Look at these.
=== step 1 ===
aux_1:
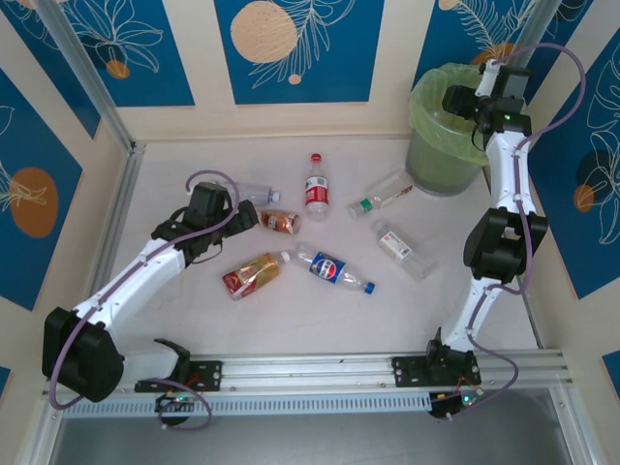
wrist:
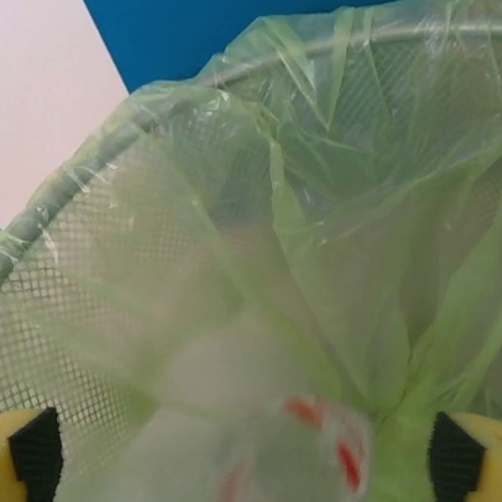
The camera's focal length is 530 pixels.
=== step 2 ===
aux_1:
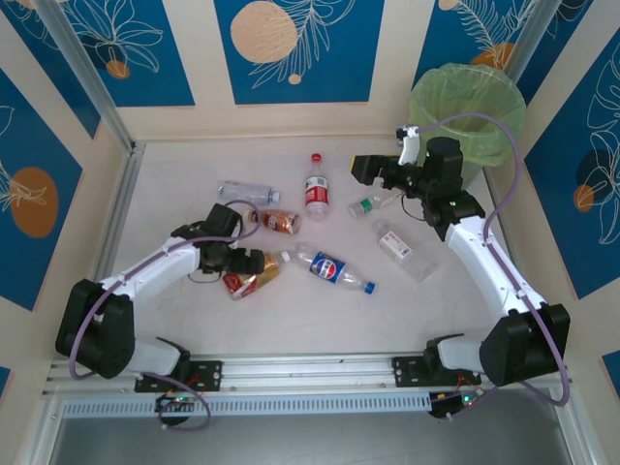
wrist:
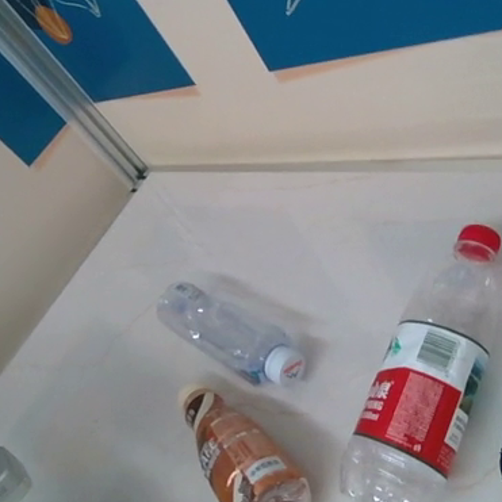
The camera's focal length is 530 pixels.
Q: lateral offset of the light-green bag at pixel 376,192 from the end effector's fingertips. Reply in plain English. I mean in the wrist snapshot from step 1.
2.2 inches to the right, approximately.
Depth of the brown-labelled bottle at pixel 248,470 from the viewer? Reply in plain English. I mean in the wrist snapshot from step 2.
It's 14.5 inches away.
